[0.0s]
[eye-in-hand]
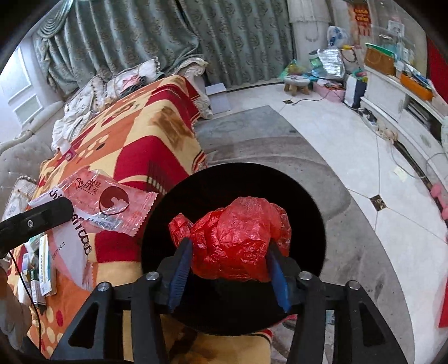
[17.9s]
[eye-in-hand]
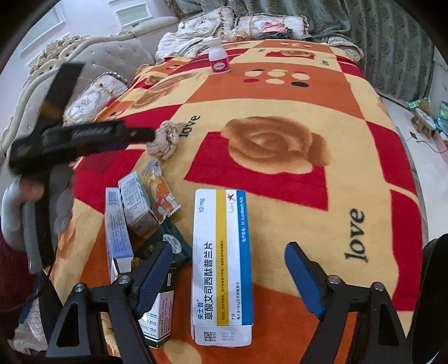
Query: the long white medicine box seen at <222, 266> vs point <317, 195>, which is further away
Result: point <317, 195>
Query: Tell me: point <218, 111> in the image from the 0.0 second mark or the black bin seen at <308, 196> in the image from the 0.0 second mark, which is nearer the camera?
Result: the black bin seen at <308, 196> in the image from the 0.0 second mark
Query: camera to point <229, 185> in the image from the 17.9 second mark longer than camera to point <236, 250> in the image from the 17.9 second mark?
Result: yes
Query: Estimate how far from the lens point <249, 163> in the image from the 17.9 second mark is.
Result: 0.185 m
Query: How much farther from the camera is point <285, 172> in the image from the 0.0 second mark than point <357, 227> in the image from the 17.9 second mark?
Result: 0.675 m
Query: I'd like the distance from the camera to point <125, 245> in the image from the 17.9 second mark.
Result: 0.115 m
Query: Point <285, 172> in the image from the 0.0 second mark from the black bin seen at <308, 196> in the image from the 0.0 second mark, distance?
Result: 0.672 m
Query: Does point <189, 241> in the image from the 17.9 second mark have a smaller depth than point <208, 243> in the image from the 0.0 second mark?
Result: no
